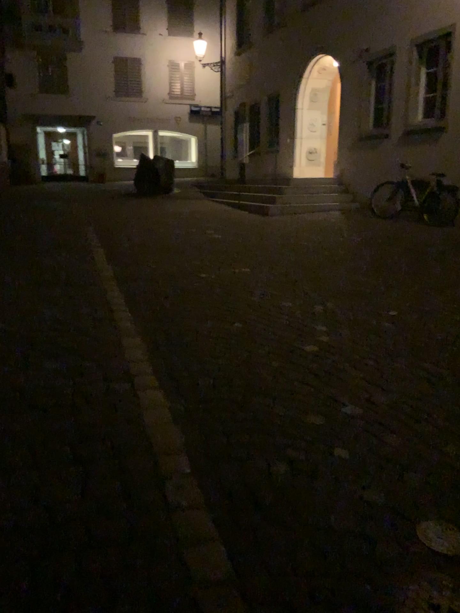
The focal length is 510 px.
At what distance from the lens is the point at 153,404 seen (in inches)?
107

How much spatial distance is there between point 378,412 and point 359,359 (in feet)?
2.33

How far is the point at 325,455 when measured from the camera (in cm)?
232

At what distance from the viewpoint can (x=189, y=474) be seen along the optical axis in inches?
85.4

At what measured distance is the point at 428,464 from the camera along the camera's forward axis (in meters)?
2.24

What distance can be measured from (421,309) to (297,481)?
2723mm

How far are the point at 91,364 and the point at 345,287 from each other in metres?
2.73

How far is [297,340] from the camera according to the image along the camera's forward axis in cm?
366

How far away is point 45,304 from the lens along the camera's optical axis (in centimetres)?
431

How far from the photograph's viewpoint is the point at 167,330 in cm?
386

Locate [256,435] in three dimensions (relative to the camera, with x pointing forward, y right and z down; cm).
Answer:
(246, 13, 66)

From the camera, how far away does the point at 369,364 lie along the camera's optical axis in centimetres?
329

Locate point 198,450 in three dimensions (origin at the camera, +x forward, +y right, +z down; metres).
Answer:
(2.36, -0.14, 0.69)

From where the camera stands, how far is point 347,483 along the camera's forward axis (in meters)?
2.12

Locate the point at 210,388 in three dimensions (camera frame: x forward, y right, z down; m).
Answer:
(2.95, -0.11, 0.51)
